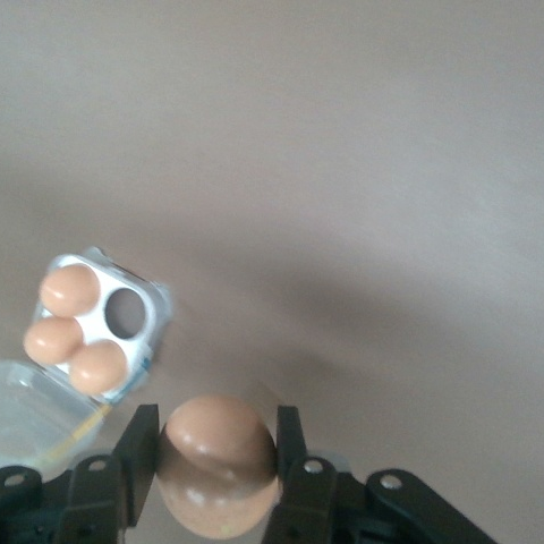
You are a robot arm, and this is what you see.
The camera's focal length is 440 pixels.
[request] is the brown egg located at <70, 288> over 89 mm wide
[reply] No
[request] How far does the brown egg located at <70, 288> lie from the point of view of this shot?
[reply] 32.6 cm
